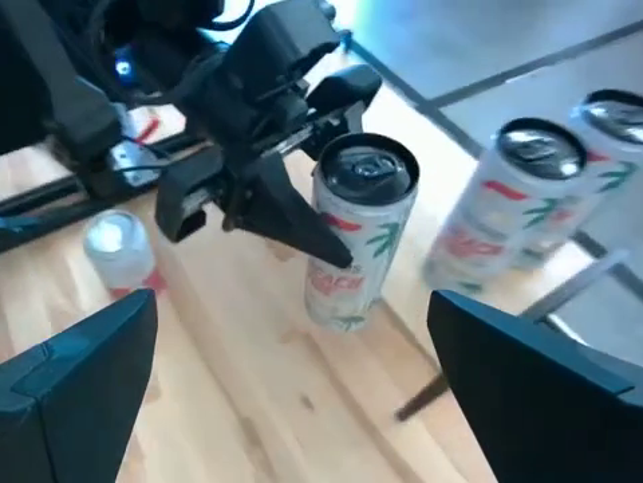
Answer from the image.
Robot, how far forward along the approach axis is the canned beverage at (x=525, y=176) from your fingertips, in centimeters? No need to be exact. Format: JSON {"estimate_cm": 18}
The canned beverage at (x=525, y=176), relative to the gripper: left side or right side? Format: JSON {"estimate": "right"}
